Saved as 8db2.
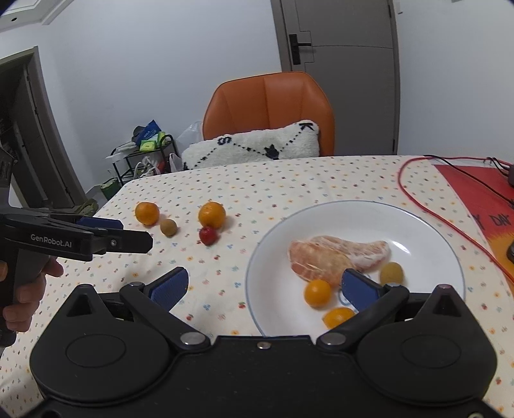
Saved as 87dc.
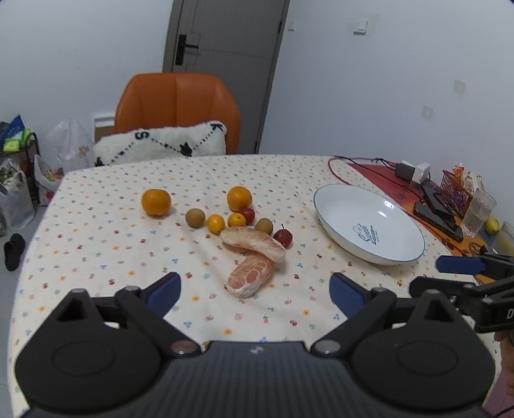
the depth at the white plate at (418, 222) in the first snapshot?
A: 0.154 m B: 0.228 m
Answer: B: 0.228 m
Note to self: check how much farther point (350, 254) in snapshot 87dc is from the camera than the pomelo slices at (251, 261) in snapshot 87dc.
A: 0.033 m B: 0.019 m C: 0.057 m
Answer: C: 0.057 m
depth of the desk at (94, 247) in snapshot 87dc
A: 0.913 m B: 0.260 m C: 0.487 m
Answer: B: 0.260 m
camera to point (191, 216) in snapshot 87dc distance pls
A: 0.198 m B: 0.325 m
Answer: B: 0.325 m
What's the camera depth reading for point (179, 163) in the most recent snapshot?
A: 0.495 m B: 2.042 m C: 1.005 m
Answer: A: 0.495 m
